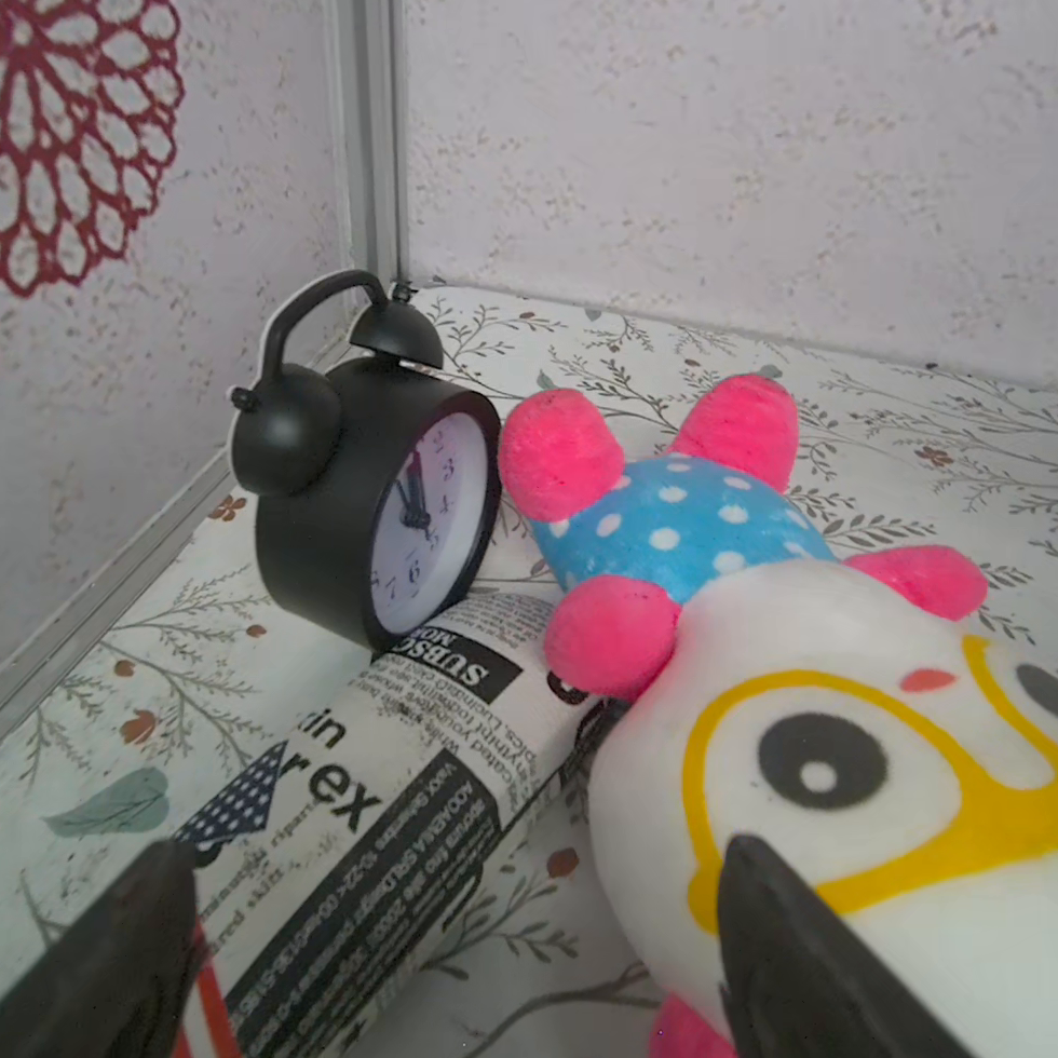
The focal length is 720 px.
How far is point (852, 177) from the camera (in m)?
0.419
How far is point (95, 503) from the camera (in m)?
0.326
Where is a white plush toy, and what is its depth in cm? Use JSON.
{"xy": [887, 808], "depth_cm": 13.1}
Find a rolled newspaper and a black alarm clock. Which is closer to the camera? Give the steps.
Rolled newspaper: at (375, 808), depth ≈ 17.4 cm
Black alarm clock: at (375, 505), depth ≈ 21.0 cm
Depths: 17.4 < 21.0
Answer: rolled newspaper
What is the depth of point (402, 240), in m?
0.505
